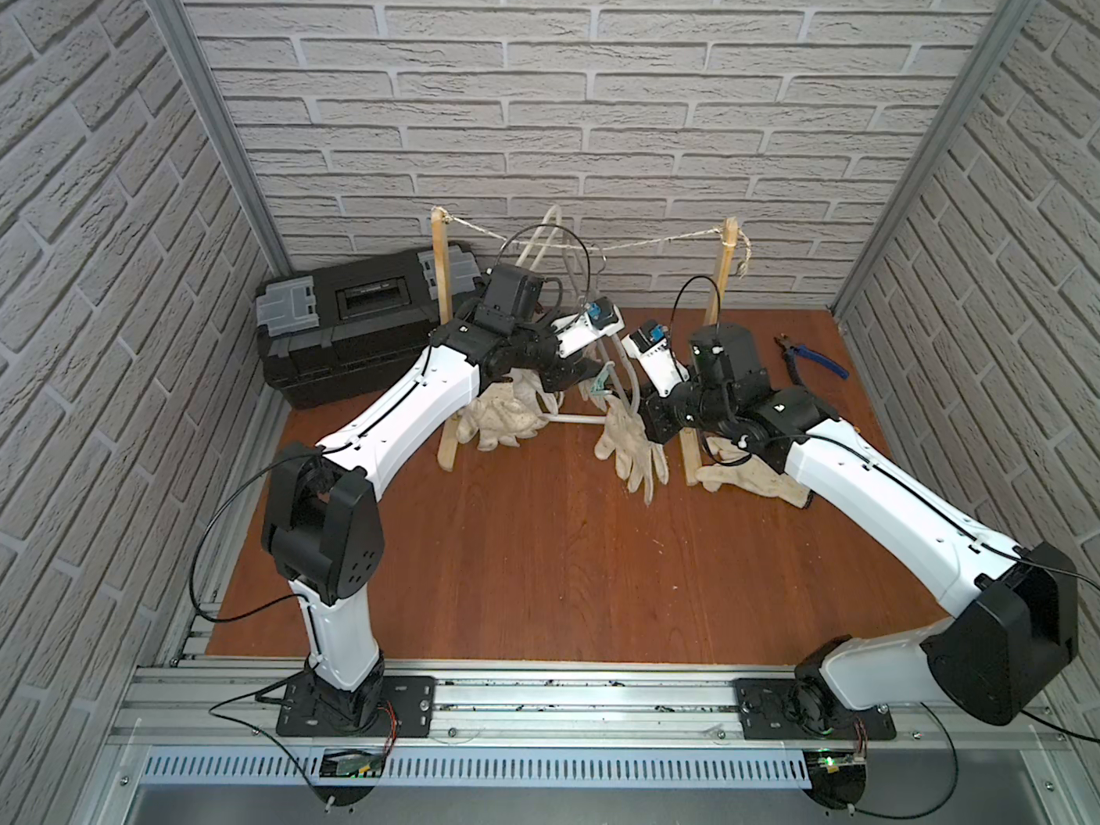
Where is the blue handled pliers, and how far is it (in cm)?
(790, 353), 113.9 cm
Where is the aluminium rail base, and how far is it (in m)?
(601, 744), 0.732 m
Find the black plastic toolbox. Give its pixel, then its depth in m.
(339, 337), 0.950 m
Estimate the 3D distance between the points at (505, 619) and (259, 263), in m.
0.809
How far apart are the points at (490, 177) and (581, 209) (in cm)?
18.4
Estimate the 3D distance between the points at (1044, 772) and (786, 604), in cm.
34.2
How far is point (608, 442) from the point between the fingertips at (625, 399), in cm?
14.0
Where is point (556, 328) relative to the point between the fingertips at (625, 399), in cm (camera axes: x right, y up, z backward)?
-10.0, 9.7, 5.5
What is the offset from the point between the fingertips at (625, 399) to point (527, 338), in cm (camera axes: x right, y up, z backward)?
-13.8, 8.2, 9.2
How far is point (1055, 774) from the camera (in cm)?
71.9
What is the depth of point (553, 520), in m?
0.929
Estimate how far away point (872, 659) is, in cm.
57.4
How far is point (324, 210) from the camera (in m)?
1.092
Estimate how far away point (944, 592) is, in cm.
44.8
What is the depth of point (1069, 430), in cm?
72.2
